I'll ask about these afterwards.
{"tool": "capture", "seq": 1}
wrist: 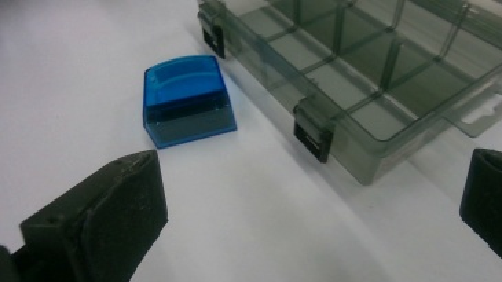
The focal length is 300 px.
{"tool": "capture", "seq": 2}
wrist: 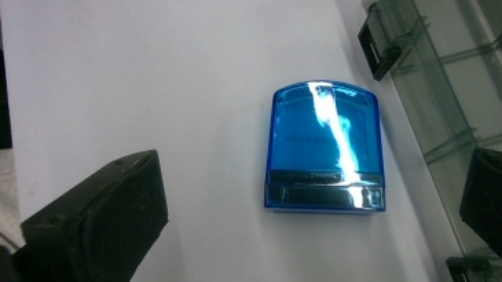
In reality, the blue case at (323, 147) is 4.9 cm wide.
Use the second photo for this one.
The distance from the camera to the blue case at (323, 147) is 12.8 cm.
